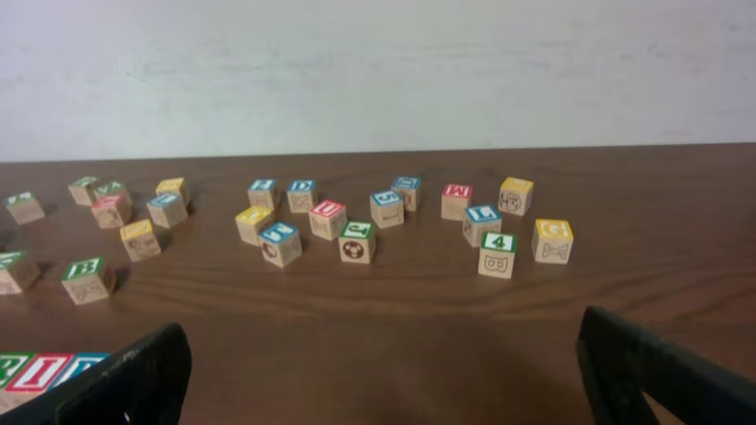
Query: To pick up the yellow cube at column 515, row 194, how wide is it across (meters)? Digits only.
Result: 0.034
